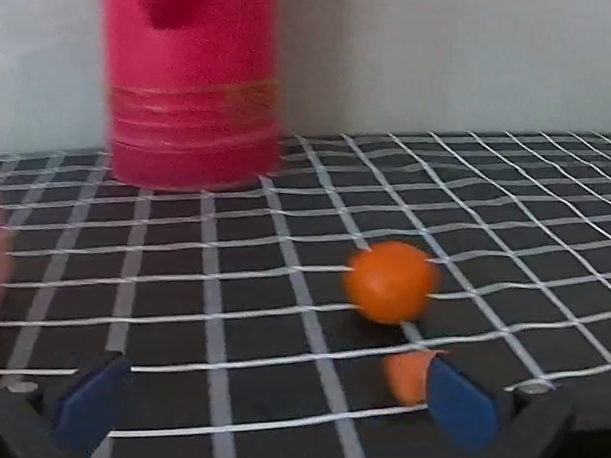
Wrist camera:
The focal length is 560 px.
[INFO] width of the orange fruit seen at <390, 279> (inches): 1.6
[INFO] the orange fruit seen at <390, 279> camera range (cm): 24.5
